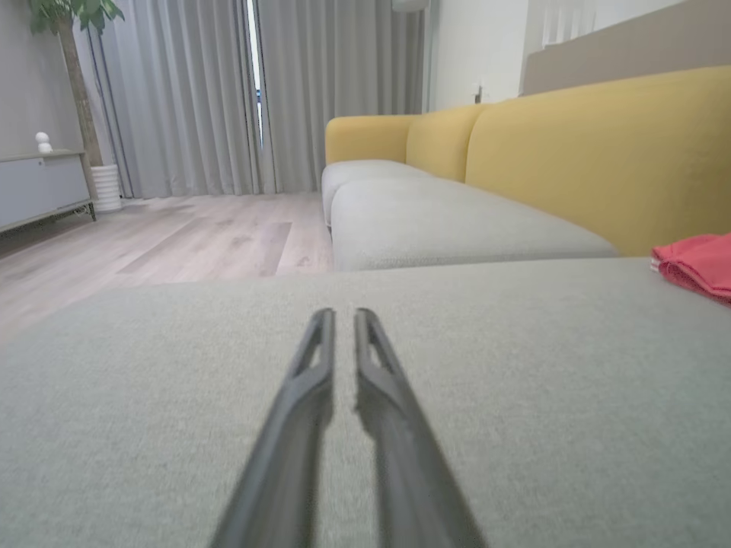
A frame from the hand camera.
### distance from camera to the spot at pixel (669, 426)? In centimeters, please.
24.1 centimeters

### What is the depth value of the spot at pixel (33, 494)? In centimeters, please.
18.8 centimeters

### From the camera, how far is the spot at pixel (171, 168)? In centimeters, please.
355.0 centimeters

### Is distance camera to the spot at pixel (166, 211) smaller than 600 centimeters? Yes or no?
yes

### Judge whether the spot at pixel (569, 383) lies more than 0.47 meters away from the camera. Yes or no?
no

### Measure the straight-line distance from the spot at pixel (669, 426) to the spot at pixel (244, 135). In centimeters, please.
383.0 centimeters

